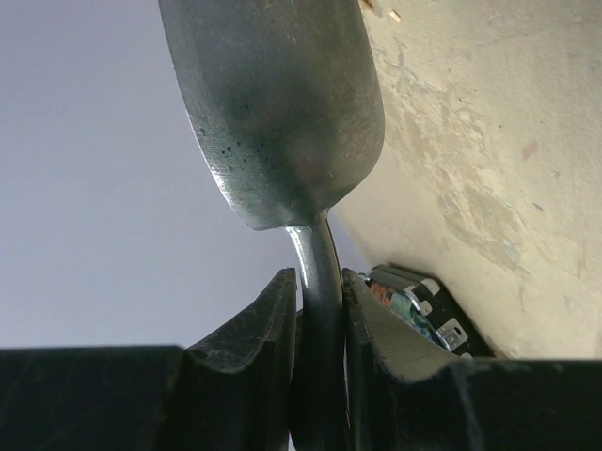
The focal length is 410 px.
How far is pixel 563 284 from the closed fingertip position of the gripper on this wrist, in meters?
0.160

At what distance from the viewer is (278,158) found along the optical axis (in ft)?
0.301

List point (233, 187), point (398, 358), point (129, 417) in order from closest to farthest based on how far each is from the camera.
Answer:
point (129, 417) < point (398, 358) < point (233, 187)

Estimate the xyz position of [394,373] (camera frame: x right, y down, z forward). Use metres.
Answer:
(0.014, 0.022, 0.060)

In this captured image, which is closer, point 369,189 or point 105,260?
point 369,189

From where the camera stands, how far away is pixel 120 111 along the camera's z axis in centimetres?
61.5

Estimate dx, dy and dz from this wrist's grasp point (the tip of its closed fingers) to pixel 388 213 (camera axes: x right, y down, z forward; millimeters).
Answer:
(89, -41, 288)

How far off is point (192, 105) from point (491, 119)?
152mm

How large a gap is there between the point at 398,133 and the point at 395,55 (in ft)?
0.232

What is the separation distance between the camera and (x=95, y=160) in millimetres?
629

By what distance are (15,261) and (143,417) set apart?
29.30 inches

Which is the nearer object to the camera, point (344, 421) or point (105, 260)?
point (344, 421)

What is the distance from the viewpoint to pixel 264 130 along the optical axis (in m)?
0.089

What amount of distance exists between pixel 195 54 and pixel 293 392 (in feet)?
0.265

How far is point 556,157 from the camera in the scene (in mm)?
166

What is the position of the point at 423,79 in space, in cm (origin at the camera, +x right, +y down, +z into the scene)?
(6.6, -7.9, 21.7)

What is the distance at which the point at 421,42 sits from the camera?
0.647 ft

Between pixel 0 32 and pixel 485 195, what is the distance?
2.038 feet

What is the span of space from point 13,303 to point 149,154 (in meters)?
0.322

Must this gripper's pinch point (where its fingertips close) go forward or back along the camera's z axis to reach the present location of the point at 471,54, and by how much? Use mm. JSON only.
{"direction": "forward", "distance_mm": 24}

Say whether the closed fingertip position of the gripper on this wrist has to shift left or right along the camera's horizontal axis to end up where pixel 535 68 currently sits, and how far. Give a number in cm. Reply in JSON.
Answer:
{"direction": "right", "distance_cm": 8.1}

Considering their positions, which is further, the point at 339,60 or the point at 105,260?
the point at 105,260

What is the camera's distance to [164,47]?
60.2cm

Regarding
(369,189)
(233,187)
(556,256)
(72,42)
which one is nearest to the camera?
(233,187)

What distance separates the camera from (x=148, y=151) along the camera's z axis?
25.46 inches

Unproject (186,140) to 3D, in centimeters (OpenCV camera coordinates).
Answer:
(-18.0, -13.5, 65.9)

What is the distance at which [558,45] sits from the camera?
13.3cm
